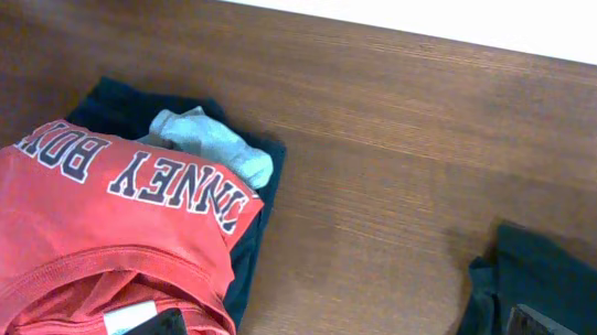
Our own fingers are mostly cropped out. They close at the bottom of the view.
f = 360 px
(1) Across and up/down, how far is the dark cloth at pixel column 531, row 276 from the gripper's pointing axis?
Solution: Right 18.9 cm, down 16.2 cm.
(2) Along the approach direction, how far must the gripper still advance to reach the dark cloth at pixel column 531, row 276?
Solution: 22.7 cm.
